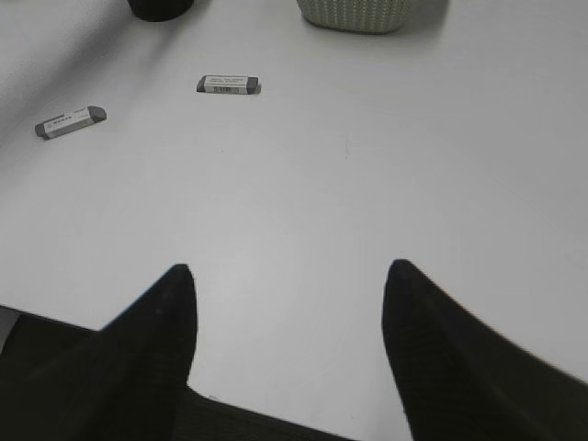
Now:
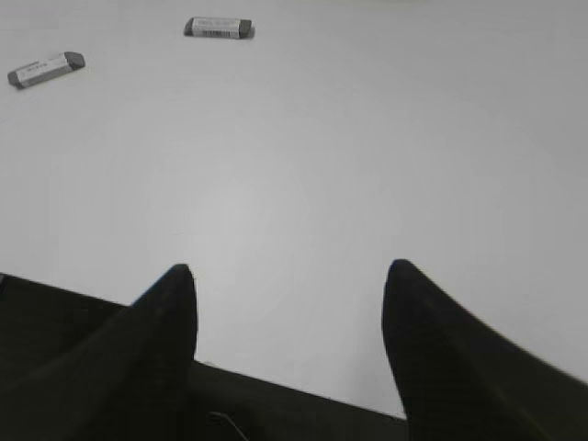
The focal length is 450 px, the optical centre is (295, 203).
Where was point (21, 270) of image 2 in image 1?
[36, 307]
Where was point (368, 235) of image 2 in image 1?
[371, 271]
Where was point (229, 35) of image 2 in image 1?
[238, 90]
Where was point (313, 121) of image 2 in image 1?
[317, 166]
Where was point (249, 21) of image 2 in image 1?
[256, 78]
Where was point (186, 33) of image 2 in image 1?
[198, 90]
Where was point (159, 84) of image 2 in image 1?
[173, 134]
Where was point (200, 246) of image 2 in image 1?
[209, 283]
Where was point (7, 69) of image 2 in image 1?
[36, 122]
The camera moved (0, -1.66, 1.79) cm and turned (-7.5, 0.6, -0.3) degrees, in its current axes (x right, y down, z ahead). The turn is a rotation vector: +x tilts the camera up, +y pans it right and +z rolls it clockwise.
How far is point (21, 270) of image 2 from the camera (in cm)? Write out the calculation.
Match in image 1: (36, 307)
Lens distortion: small
Without the rotation = (36, 307) rotated by (7.5, -0.6, 0.3) degrees = (35, 246)
Shift in y = 246 - 270 = -24 px
Pixels from centre = 246 - 203 = 43 px
Depth = (focal length * move down - pixels from centre * move ahead) / shift = (450 * (-1.66) - 43 * 1.79) / (-24) = (-747 - 76.97) / (-24) = -823.97 / (-24) = 34.3 cm
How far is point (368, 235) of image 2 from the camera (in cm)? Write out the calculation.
Match in image 1: (371, 271)
Lens distortion: small
Without the rotation = (371, 271) rotated by (7.5, -0.6, 0.3) degrees = (365, 212)
Shift in y = 212 - 235 = -23 px
Pixels from centre = 212 - 203 = 9 px
Depth = (focal length * move down - pixels from centre * move ahead) / shift = (450 * (-1.66) - 9 * 1.79) / (-23) = (-747 - 16.11) / (-23) = -763.11 / (-23) = 33.2 cm
